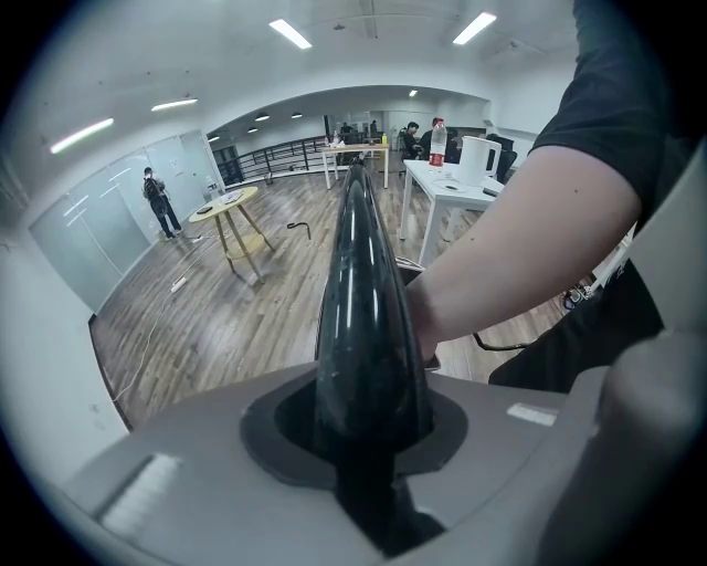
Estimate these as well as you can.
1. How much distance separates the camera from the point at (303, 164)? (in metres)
Its depth is about 4.114 metres.
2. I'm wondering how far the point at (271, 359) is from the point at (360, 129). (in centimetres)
It comes to 548.4 centimetres.
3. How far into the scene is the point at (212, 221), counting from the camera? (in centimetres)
Looks like 263.6 centimetres.
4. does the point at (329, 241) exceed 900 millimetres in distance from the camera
yes
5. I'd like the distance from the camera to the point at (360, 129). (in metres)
Close to 3.710 metres.
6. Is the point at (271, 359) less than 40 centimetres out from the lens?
no
